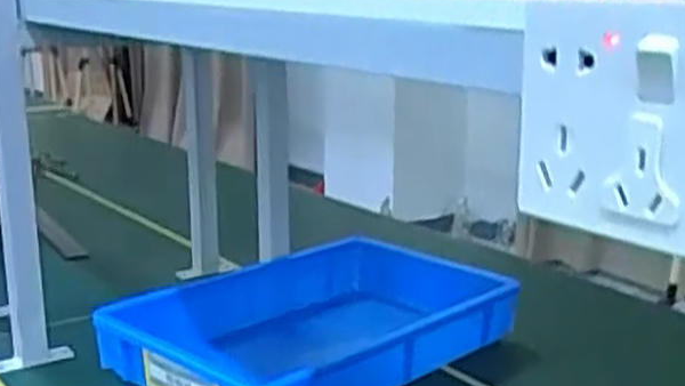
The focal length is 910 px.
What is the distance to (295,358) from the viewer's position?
1163 millimetres

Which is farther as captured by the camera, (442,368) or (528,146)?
(442,368)

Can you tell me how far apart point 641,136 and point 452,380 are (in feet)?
2.35

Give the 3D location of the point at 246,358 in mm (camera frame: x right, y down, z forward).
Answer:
(-121, 207, 1141)

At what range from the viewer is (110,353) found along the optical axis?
95.5cm

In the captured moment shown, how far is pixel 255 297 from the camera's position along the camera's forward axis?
3.747 feet

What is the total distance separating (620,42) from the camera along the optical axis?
314 mm

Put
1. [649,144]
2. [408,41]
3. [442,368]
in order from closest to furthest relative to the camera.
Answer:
1. [649,144]
2. [408,41]
3. [442,368]

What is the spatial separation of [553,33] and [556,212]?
0.225ft

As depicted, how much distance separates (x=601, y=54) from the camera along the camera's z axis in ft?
1.06

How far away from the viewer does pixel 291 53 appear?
0.56 m

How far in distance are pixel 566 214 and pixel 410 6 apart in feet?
0.64

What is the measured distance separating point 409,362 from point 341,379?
0.12 meters

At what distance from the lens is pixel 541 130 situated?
13.70 inches

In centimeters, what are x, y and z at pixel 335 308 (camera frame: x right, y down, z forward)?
(-1.0, 15.8, 123.3)

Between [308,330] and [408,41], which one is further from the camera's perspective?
[308,330]

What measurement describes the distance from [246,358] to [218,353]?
42 mm

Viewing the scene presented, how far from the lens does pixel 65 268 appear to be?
141.5cm

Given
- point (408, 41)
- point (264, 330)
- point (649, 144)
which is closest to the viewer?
point (649, 144)

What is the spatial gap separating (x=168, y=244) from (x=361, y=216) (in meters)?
0.76

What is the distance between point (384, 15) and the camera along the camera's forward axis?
0.50 meters

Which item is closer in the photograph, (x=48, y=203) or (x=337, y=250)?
(x=337, y=250)

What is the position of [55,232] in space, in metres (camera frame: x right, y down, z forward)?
(-0.428, 0.059, 1.382)
